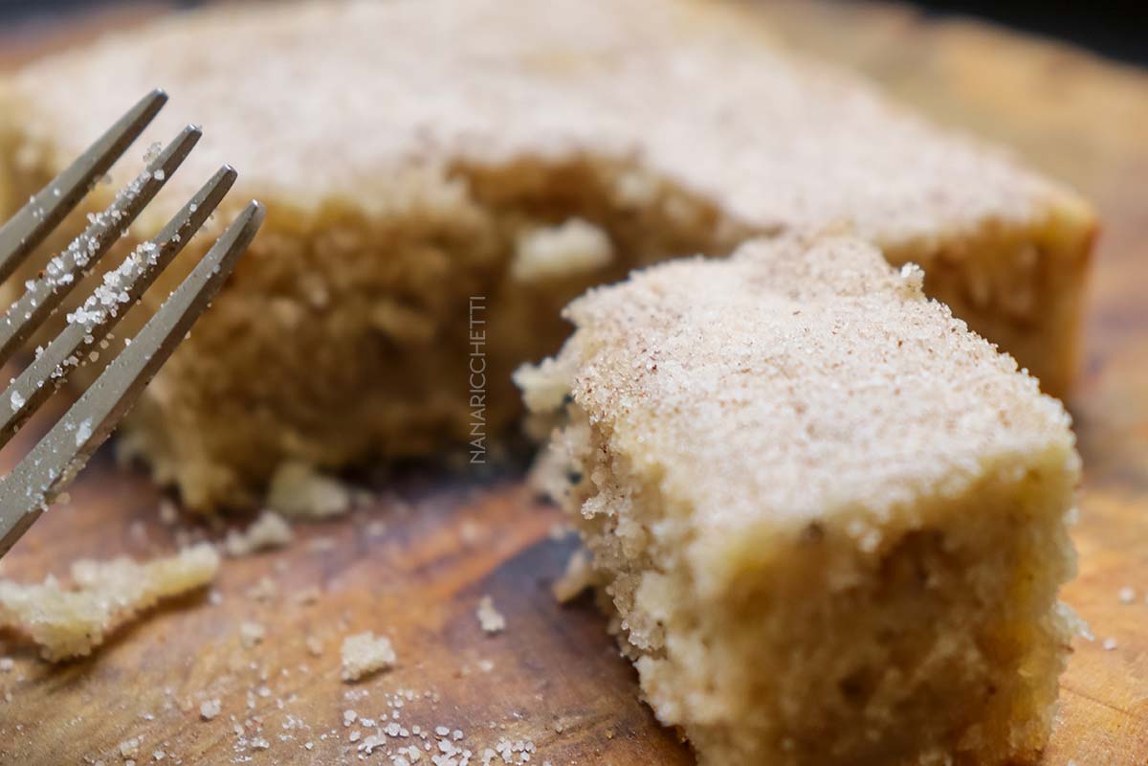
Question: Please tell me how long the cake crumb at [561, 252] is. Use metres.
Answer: Roughly 0.011 meters

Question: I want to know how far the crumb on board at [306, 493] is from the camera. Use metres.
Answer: Roughly 0.180 meters

